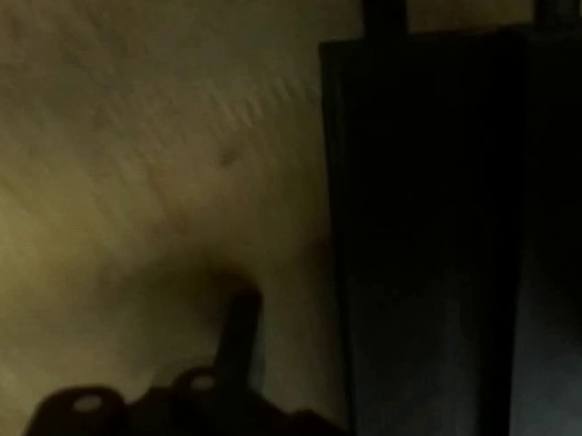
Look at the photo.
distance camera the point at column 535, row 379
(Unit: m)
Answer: 0.150m.
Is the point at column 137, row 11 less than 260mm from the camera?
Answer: Yes.
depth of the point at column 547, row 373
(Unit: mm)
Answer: 150mm.
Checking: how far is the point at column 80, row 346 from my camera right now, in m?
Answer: 0.163m.
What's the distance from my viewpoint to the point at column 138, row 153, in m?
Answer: 0.143m.
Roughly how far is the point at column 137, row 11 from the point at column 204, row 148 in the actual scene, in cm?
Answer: 3.1cm.
